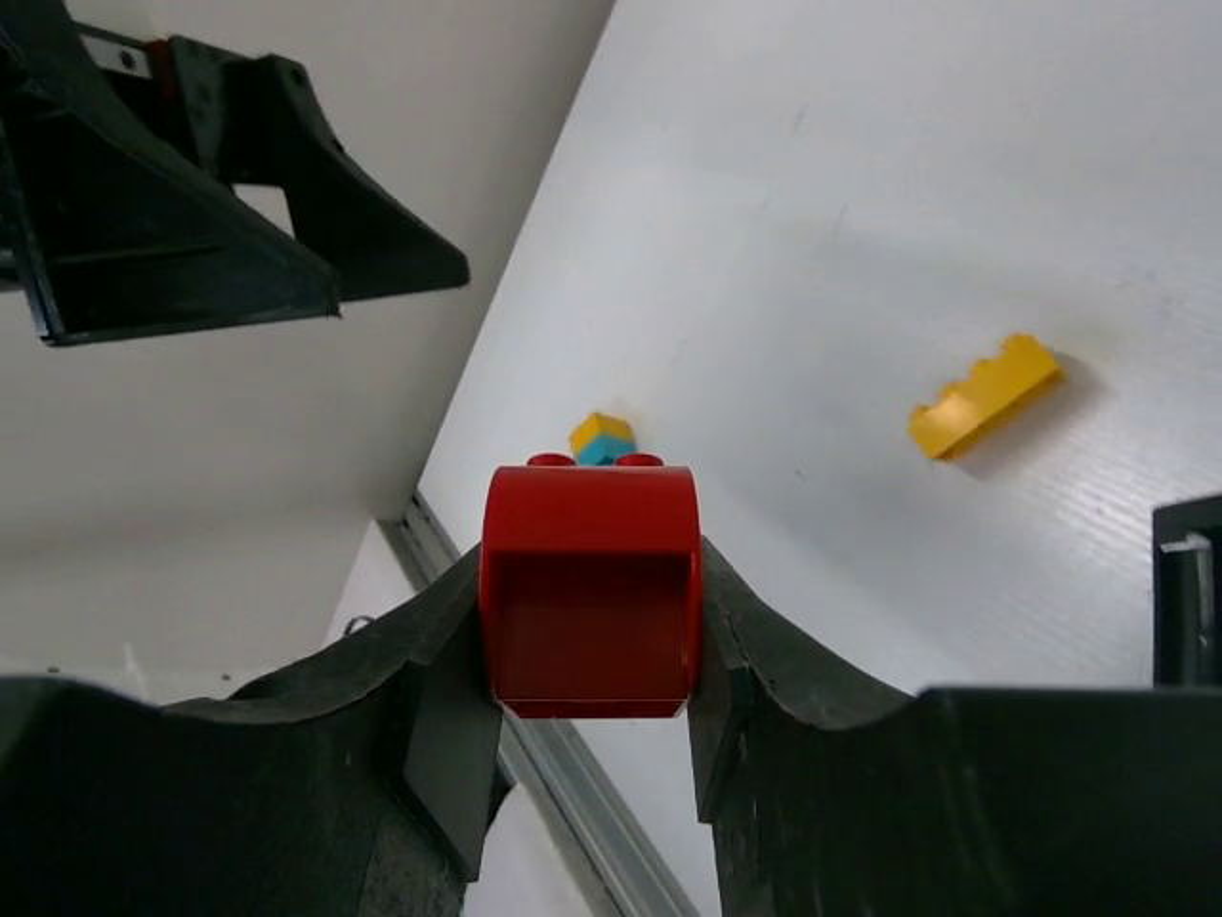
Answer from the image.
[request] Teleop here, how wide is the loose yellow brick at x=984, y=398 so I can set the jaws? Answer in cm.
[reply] about 2.4 cm
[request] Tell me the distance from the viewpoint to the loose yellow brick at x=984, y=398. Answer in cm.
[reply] about 32.7 cm
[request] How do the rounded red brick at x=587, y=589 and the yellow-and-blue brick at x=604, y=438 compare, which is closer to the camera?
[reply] the rounded red brick
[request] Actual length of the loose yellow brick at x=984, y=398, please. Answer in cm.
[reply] about 6.7 cm
